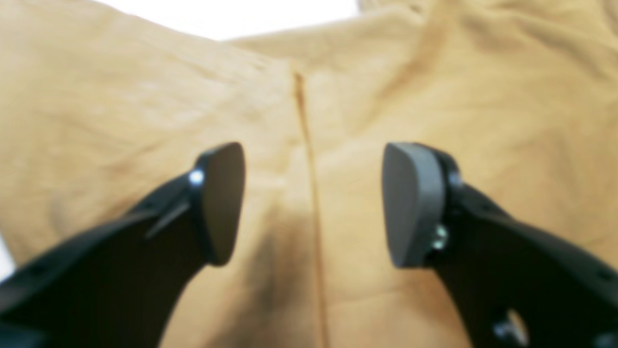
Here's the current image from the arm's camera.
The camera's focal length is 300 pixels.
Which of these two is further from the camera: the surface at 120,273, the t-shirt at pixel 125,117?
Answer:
the t-shirt at pixel 125,117
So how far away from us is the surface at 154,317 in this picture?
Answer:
approximately 7.4 centimeters
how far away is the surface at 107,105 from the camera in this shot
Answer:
approximately 20.5 centimeters
